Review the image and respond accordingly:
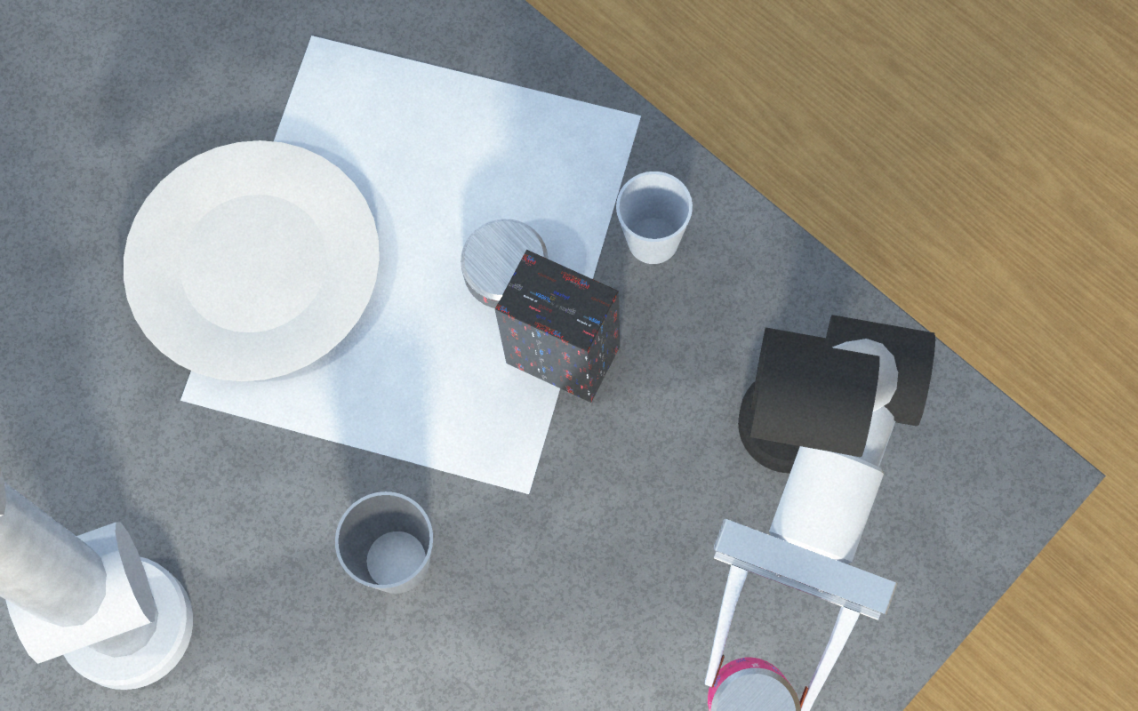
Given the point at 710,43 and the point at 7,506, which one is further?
the point at 710,43

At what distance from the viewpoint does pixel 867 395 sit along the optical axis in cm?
128.8

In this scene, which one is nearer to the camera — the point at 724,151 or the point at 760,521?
the point at 760,521

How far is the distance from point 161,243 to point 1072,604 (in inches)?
57.42

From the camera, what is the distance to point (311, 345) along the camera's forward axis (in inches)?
71.32

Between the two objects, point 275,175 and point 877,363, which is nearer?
point 877,363

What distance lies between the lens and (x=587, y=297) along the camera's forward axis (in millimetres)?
1661

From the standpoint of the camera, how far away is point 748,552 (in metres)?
1.41

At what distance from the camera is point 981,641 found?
104.20 inches

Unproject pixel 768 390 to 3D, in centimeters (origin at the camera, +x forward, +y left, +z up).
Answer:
(129.3, -13.8, -2.4)

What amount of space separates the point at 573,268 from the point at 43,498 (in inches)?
21.97

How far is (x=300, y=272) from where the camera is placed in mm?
1845

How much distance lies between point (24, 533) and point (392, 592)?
458 mm

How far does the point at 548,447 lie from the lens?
1787 mm

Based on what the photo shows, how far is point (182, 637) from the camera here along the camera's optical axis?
5.616 feet

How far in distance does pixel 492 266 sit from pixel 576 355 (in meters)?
0.18

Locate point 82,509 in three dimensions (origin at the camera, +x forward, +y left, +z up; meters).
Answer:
(1.783, 0.465, -0.147)
